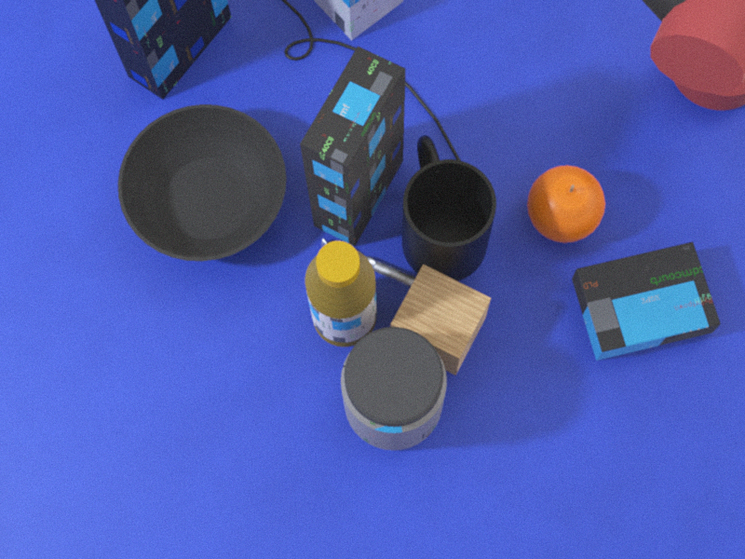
* **camera depth of the box at (355,145):** 33.1 inches
* **camera depth of the jar at (393,388):** 33.8 inches
* **camera depth of the mug at (446,214):** 39.3 inches
* **camera depth of the surface at (346,288):** 33.8 inches
* **camera depth of the surface at (324,247):** 33.4 inches
* **camera depth of the surface at (401,284):** 38.7 inches
* **the surface at (145,203) camera range:** 39.0 inches
